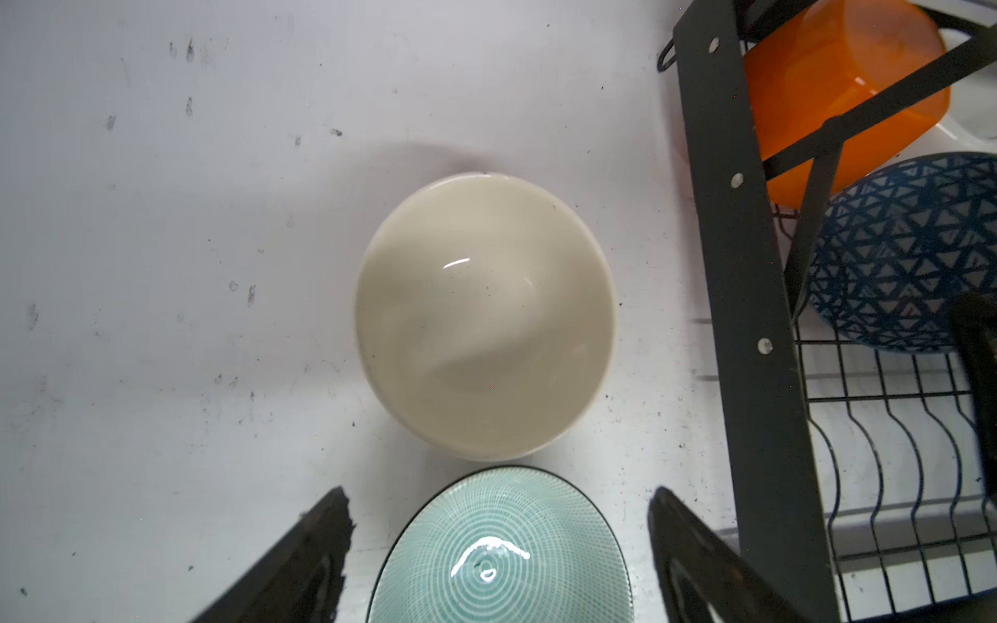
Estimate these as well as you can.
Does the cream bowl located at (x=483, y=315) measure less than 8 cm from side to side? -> No
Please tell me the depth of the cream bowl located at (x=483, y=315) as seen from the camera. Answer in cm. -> 21.0 cm
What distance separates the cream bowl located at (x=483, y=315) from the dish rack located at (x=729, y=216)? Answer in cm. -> 16.6 cm
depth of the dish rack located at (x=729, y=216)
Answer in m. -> 0.220 m
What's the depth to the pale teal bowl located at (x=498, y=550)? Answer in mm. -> 194 mm
